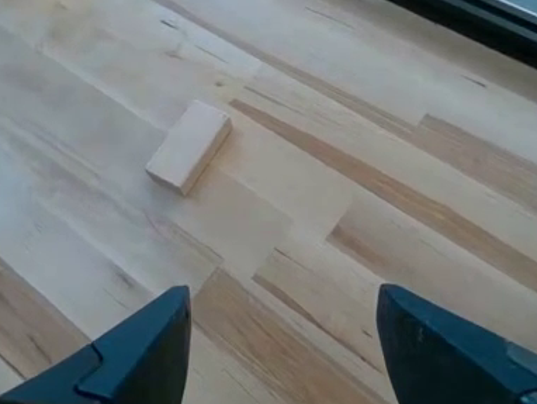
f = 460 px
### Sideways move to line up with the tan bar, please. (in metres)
0.049 m left.

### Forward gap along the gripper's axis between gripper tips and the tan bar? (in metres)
0.204 m.

